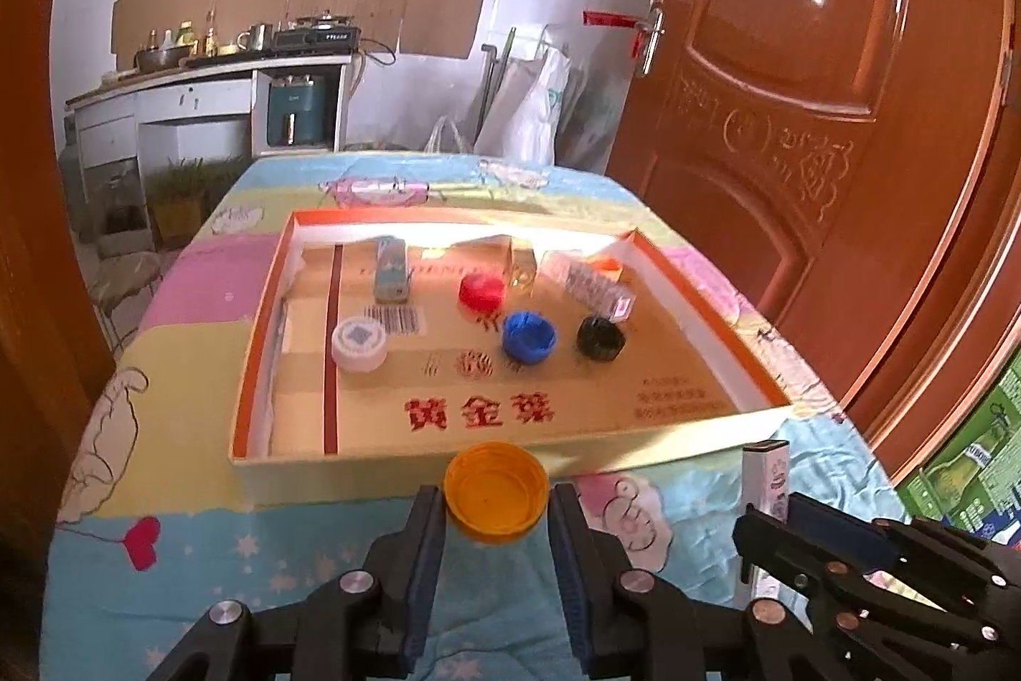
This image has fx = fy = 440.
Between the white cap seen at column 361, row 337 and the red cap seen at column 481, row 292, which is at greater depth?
red cap

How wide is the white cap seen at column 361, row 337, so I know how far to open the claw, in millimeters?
29

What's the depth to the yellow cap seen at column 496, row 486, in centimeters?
12.7

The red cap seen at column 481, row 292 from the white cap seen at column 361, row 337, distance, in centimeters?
8.7

